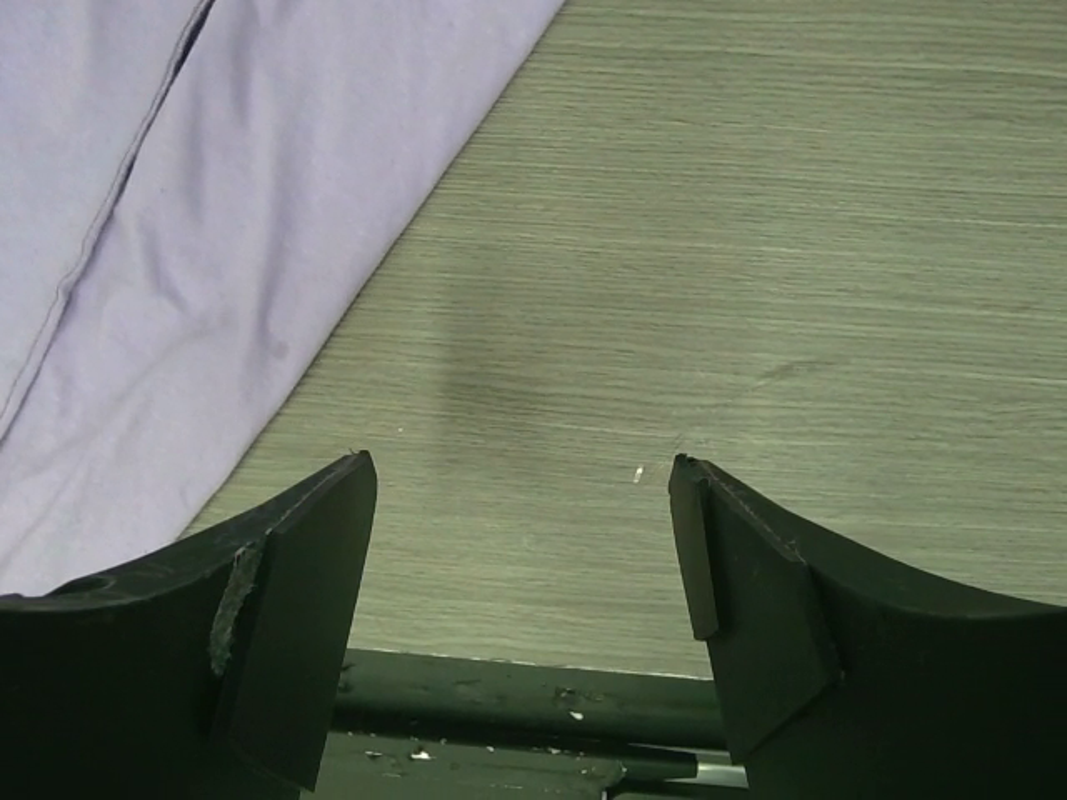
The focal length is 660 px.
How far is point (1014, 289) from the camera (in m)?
0.287
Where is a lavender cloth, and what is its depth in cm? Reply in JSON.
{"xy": [312, 120], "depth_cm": 28.1}
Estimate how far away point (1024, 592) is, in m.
0.297
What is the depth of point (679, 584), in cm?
30.1
